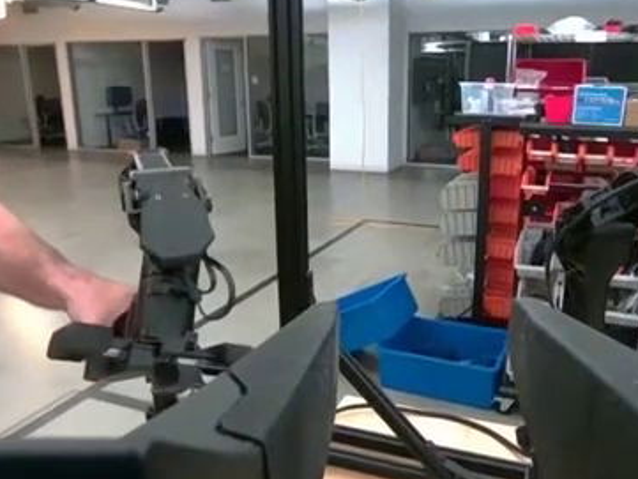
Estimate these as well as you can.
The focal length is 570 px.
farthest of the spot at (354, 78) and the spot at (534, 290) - the spot at (354, 78)
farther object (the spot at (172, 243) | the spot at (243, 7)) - the spot at (243, 7)
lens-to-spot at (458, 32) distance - 19 feet
